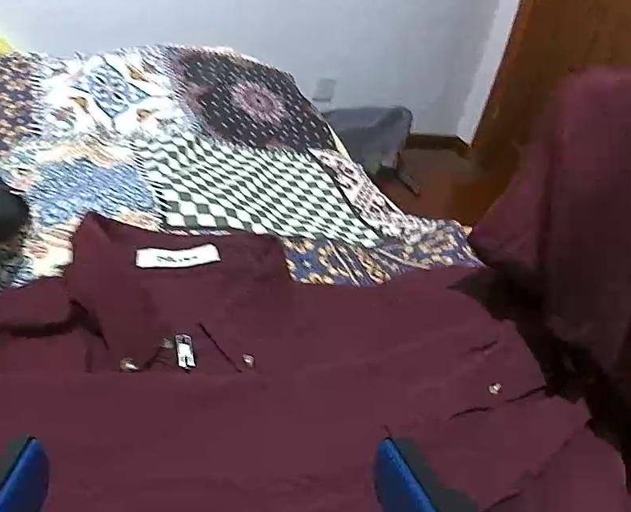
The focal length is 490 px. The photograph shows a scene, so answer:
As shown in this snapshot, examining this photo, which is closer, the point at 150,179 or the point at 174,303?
the point at 174,303

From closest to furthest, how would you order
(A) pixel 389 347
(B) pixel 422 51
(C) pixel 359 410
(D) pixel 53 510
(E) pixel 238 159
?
(D) pixel 53 510, (C) pixel 359 410, (A) pixel 389 347, (E) pixel 238 159, (B) pixel 422 51

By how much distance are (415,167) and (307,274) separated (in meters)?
1.699

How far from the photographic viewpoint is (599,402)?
12.64 inches

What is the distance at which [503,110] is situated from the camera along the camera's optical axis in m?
2.077

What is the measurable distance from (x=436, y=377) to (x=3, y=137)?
20.62 inches

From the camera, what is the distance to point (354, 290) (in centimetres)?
44.3

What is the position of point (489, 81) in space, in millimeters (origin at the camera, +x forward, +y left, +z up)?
(2105, -838, 817)

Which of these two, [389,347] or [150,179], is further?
[150,179]

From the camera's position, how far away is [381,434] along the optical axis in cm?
29.5

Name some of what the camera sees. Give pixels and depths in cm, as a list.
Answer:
- patchwork quilt (177,140): 55.1 cm
- large maroon button shirt (210,452): 26.6 cm

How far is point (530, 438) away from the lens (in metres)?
0.285

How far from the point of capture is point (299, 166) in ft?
2.176

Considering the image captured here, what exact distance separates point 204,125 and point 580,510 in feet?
1.905

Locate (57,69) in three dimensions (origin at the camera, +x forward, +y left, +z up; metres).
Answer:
(0.591, 0.346, 0.277)

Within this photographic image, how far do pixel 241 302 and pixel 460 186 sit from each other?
73.02 inches

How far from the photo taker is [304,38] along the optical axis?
1615 millimetres

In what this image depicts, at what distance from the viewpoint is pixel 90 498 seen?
21.1 centimetres
